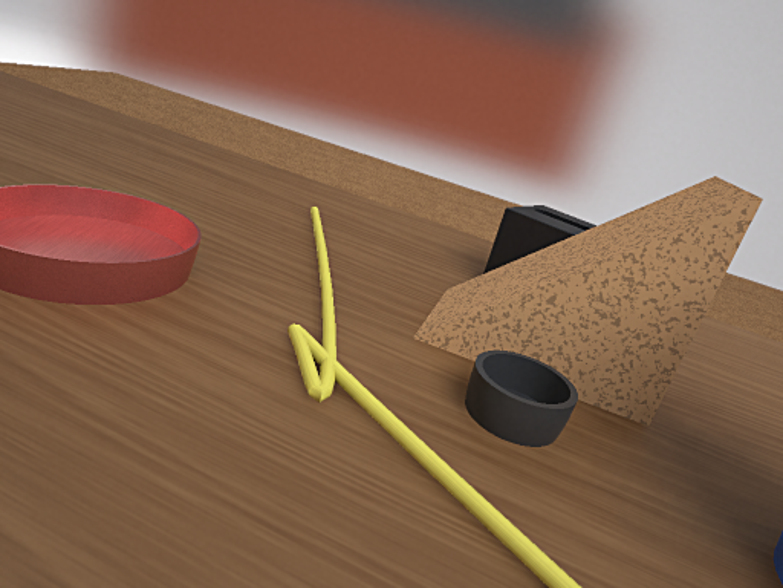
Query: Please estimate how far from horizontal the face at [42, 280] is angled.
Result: 81°
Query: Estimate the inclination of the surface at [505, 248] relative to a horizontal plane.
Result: 90°
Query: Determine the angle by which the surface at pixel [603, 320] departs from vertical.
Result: 0°
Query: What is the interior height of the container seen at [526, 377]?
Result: 1.5 cm
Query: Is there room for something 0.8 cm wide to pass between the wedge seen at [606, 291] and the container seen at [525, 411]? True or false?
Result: true
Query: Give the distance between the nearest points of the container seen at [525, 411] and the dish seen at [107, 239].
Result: 12.6 cm
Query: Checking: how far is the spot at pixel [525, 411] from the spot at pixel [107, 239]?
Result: 19.9 cm
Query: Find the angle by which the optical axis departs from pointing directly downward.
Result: 69°
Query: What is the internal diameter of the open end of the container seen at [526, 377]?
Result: 3.4 cm
